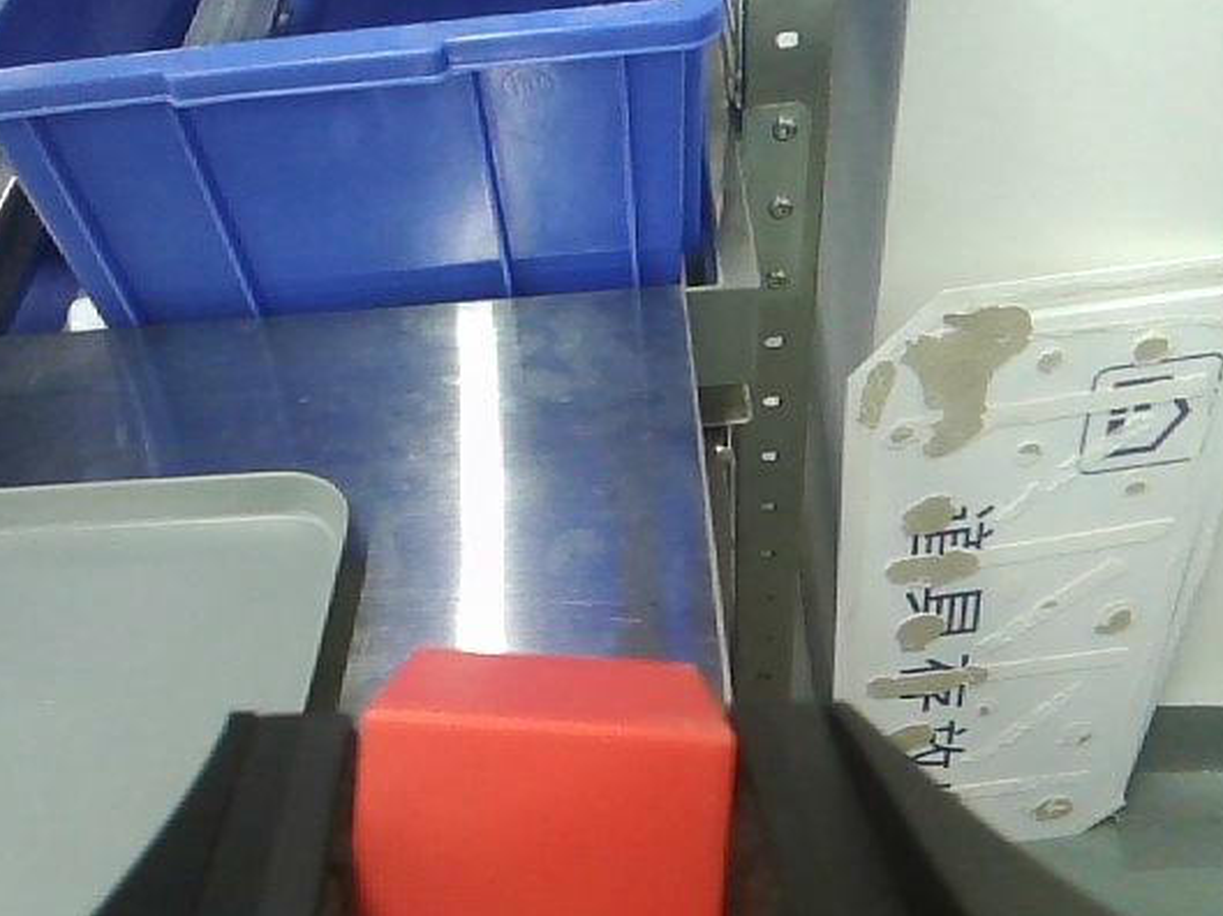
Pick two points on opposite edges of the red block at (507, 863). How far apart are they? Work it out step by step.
Actual size ≈ 3.3 cm
Edges: (353, 856), (725, 874)
Size in pixels = sqrt((725 - 353)^2 + (874 - 856)^2) = 372 px
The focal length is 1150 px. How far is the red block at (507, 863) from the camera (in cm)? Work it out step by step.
Depth = focal length * actual size / size in pixels = 1150 * 3.3 / 372 = 10.2 cm
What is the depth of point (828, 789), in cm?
10.1
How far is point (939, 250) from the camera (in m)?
0.783
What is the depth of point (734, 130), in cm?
67.9
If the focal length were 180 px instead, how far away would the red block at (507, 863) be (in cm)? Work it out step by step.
Depth = focal length * actual size / size in pixels = 180 * 3.3 / 372 = 1.6 cm
